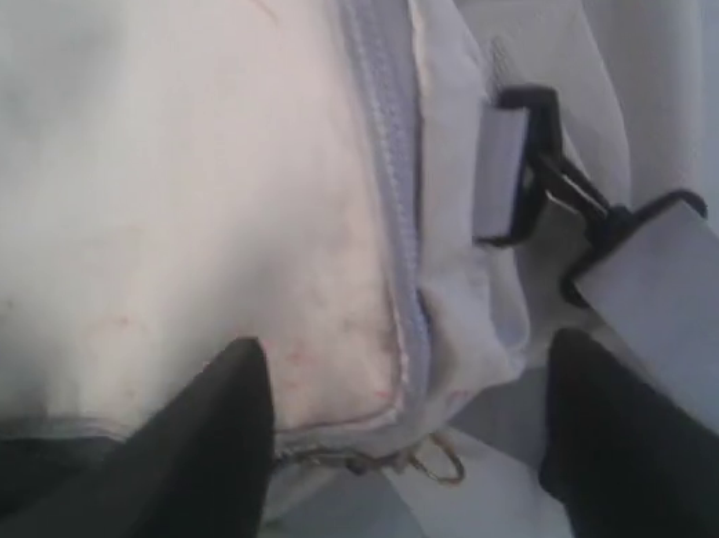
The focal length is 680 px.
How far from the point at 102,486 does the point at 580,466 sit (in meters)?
0.07

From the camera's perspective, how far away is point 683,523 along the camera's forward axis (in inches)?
2.67

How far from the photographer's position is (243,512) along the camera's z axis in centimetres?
10.8

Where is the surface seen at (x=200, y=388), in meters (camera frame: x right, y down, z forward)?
(-0.023, 0.017, 0.102)

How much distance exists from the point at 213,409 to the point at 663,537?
0.188 ft

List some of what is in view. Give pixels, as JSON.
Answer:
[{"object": "metal zipper pull ring", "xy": [435, 466]}, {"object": "black clip", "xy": [529, 175]}]

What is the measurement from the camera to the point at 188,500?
85mm

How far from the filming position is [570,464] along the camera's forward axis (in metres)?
0.11

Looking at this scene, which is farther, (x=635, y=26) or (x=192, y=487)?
(x=635, y=26)

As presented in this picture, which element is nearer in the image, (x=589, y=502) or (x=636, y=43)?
(x=589, y=502)

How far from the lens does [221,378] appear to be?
104 millimetres

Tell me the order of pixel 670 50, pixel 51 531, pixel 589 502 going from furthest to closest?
pixel 670 50 > pixel 589 502 > pixel 51 531

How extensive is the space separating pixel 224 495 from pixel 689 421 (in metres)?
0.06

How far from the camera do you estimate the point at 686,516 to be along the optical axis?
67 millimetres

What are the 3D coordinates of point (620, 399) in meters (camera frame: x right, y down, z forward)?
(0.035, 0.017, 0.091)

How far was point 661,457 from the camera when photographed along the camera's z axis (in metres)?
0.08

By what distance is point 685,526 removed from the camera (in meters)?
0.07
